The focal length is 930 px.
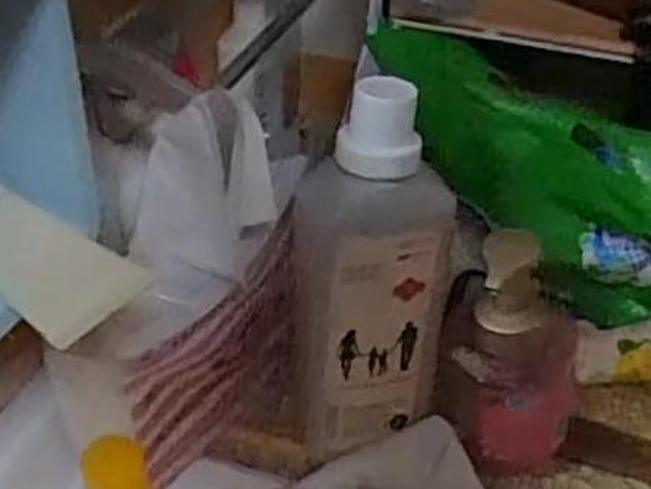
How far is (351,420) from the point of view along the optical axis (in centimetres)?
64.7

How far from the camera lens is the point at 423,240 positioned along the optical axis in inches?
22.02

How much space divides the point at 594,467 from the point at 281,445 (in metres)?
0.226

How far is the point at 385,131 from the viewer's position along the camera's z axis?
0.533 m

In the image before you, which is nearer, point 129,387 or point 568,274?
point 129,387

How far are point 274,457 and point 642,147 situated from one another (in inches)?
13.26

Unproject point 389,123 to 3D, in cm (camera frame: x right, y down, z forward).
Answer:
(3.6, -6.8, 53.0)

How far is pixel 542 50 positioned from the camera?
80.5 cm

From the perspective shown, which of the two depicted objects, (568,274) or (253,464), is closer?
(568,274)

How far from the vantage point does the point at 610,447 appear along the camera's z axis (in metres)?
0.679

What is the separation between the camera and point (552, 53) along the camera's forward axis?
31.88 inches

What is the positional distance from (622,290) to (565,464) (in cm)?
13.8

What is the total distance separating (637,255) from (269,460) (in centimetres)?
29.8

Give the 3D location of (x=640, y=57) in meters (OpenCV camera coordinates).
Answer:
(0.264, -0.156, 0.795)

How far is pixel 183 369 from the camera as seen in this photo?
607 mm

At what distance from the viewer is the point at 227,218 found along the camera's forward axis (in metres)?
0.559

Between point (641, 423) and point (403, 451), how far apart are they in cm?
19.3

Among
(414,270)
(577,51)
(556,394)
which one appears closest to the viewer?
(414,270)

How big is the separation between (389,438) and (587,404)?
169mm

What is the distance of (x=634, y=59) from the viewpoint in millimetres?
795

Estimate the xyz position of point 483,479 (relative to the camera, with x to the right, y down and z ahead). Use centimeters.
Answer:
(11.0, 16.4, 64.7)

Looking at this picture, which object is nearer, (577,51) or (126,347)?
(126,347)

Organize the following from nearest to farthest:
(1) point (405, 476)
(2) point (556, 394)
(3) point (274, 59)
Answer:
(3) point (274, 59), (1) point (405, 476), (2) point (556, 394)
